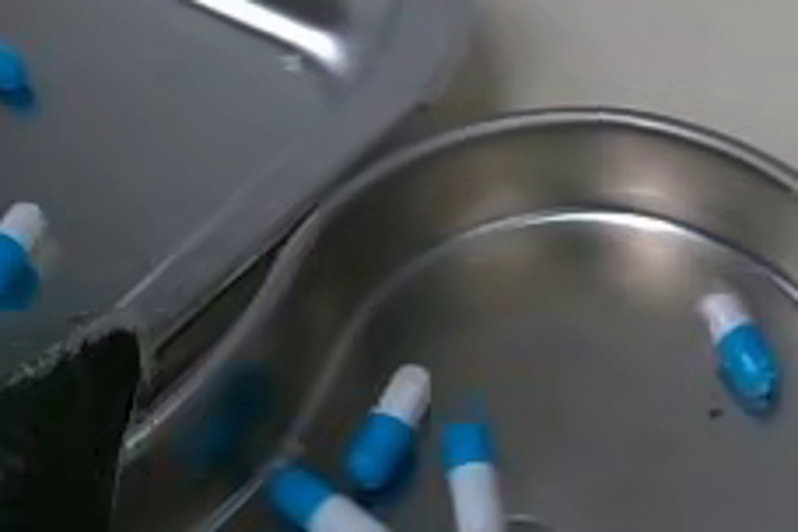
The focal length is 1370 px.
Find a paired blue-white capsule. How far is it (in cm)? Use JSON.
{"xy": [747, 358], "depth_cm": 21.4}
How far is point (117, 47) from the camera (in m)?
0.29
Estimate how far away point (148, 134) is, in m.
0.28
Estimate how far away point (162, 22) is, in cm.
29.9
